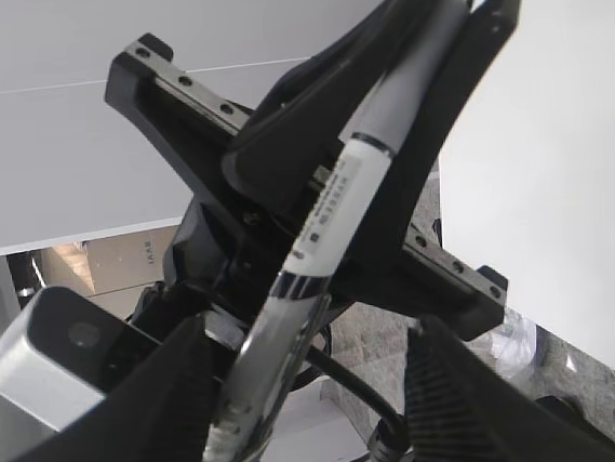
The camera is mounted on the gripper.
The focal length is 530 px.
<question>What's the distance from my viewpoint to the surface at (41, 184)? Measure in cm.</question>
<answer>~105.7 cm.</answer>
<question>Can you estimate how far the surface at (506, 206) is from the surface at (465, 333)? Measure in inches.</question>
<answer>~11.9 in.</answer>
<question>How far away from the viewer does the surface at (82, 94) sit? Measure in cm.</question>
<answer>~105.5 cm.</answer>
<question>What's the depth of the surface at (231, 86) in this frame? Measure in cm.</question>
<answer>~108.8 cm.</answer>
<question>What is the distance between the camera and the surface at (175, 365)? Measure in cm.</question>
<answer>~9.6 cm.</answer>
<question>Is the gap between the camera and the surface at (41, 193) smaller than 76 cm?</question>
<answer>No.</answer>
